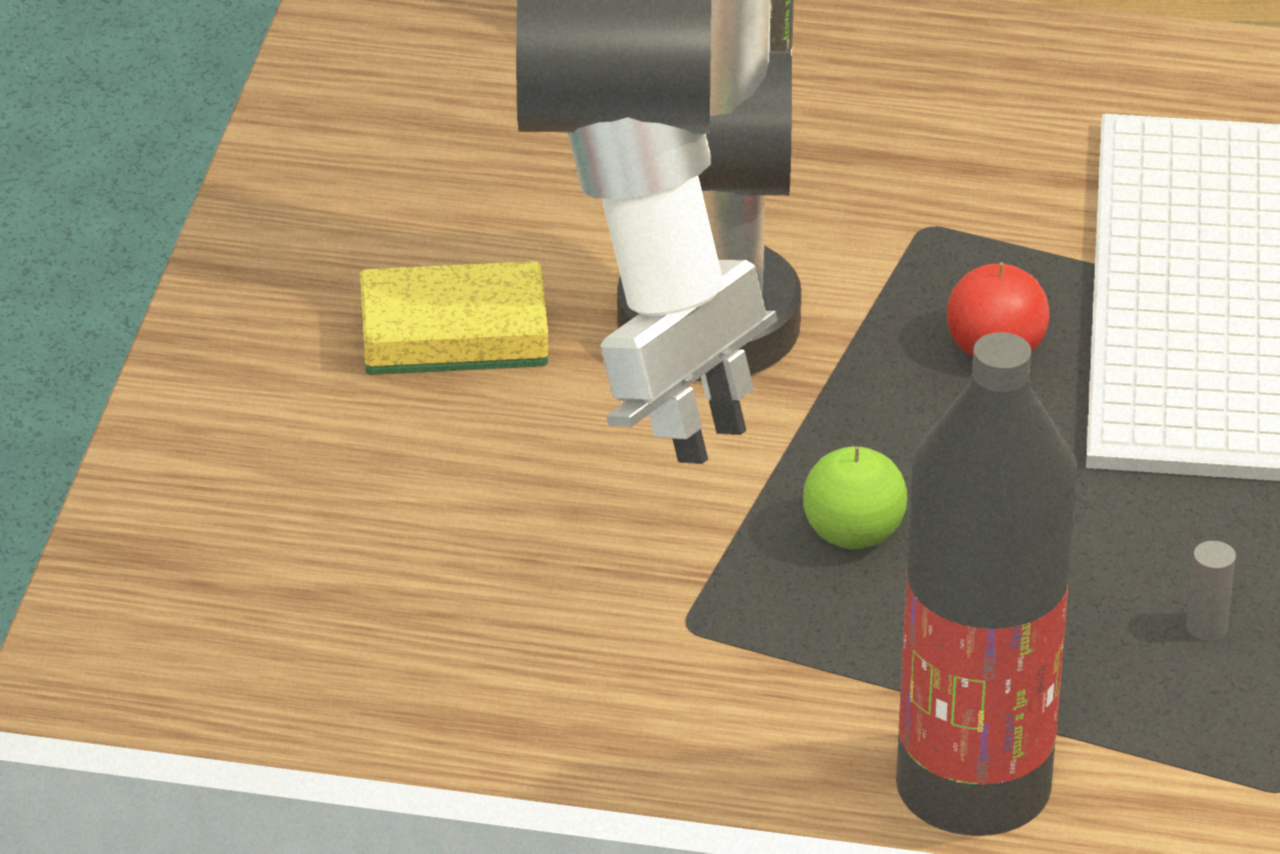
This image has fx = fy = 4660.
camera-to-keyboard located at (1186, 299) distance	2.95 m
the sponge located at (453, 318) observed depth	2.91 m
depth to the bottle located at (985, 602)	2.49 m
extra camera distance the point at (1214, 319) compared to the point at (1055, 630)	0.40 m
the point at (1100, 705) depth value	2.68 m
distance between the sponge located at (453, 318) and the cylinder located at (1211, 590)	0.52 m
